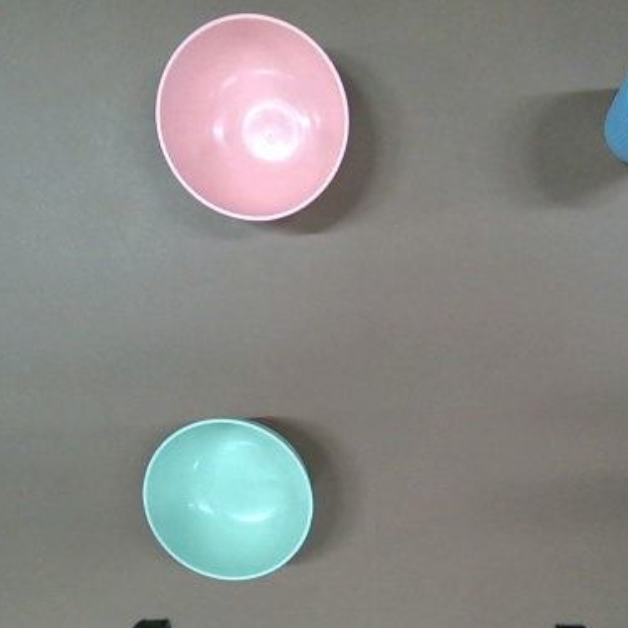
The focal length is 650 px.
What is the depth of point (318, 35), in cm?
48.5
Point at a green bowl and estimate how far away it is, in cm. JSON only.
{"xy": [227, 488], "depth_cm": 55.4}
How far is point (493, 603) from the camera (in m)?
0.58
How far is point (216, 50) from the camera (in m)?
0.45
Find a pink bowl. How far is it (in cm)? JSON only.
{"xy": [253, 104], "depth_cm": 48.2}
